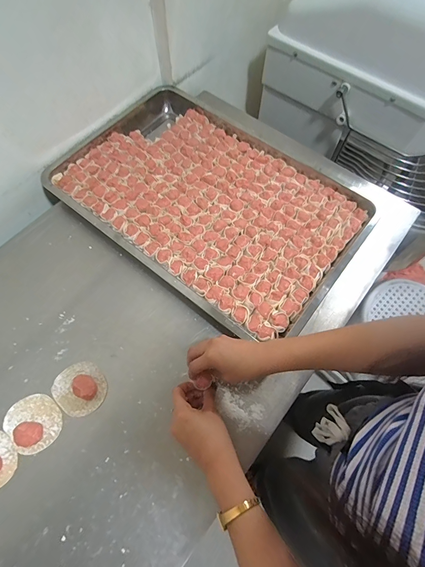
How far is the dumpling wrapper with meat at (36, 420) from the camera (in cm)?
47.4
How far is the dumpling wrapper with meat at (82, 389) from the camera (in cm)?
49.1
